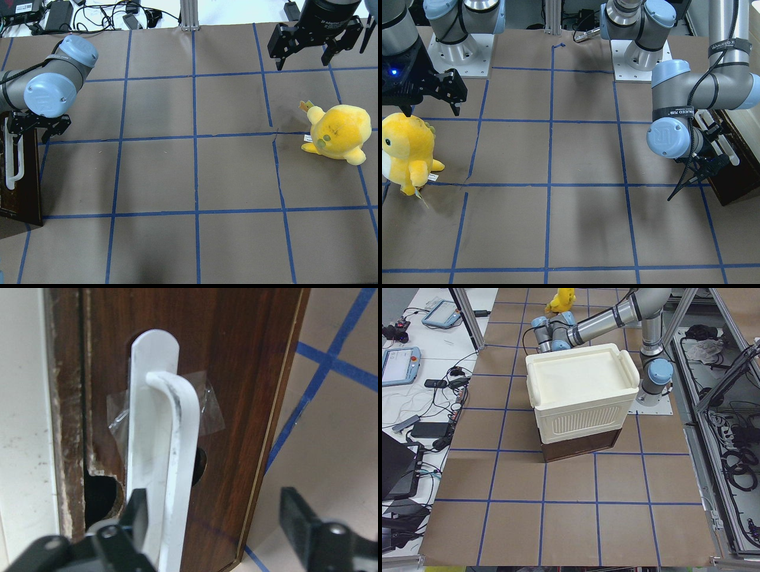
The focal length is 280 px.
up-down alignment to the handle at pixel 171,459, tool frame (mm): up: 26
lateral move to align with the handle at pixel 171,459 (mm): left: 22
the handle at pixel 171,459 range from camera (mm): 140
